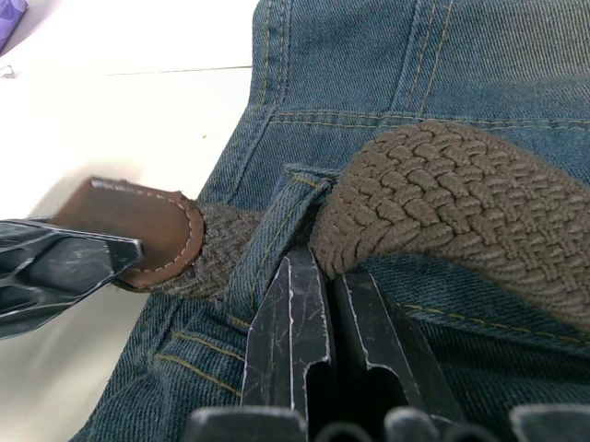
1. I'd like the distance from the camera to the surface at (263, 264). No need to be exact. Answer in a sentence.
The surface at (263, 264) has a depth from the camera of 10 cm.
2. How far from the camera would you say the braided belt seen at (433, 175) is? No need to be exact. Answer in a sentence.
The braided belt seen at (433, 175) is at a depth of 7 cm.
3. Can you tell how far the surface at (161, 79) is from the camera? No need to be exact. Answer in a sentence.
The z-distance from the camera to the surface at (161, 79) is 22 cm.
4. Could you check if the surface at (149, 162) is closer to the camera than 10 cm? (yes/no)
No.
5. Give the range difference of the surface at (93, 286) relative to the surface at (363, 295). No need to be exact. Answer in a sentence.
The depth gap between the surface at (363, 295) and the farther surface at (93, 286) is 5 cm.
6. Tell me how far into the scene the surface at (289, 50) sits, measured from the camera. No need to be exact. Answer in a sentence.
Along the camera's viewing axis, the surface at (289, 50) is 17 cm out.
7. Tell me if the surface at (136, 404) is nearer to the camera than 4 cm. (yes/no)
No.
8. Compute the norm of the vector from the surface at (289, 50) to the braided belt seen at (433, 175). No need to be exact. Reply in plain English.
Straight-line distance, the surface at (289, 50) to the braided belt seen at (433, 175): 13 cm.
